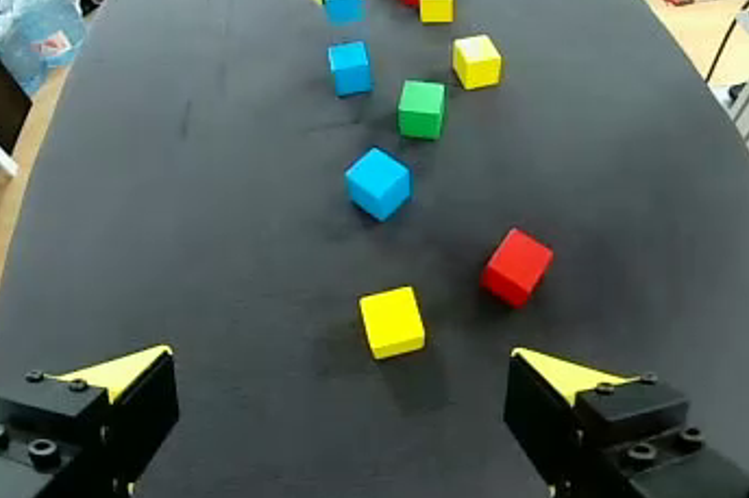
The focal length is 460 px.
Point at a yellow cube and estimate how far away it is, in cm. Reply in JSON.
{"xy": [393, 320], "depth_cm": 24.3}
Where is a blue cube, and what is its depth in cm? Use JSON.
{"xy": [377, 179], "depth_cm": 29.4}
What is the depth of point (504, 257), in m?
0.25
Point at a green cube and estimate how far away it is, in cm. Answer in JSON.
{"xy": [421, 101], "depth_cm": 32.5}
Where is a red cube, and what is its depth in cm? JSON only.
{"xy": [519, 264], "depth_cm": 24.8}
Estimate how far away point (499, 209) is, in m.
0.30
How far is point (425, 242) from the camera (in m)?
0.30
